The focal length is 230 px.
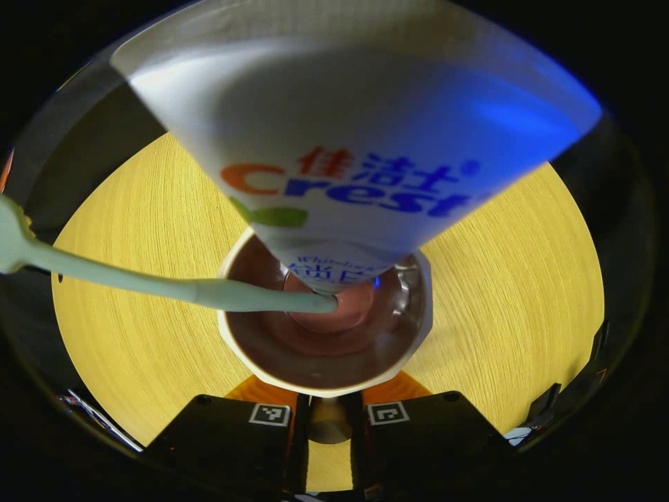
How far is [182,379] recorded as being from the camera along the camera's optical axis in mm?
216

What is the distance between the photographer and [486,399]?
15.1cm

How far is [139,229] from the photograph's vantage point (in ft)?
0.799

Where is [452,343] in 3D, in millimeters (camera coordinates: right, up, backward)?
(138, -120, -211)

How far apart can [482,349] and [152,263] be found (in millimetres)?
449

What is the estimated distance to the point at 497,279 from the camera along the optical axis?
0.778 feet

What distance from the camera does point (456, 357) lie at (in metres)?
0.198

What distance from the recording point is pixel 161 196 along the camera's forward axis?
9.96 inches

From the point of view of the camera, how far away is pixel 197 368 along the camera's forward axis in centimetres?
22.4

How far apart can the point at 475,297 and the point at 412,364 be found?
0.395 ft

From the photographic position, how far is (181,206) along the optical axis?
0.825 feet

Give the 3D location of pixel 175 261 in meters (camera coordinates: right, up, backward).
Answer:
(-0.210, -0.013, -0.240)

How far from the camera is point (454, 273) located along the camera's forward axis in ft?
0.783

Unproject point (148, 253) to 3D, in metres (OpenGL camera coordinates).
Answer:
(-0.269, -0.001, -0.240)
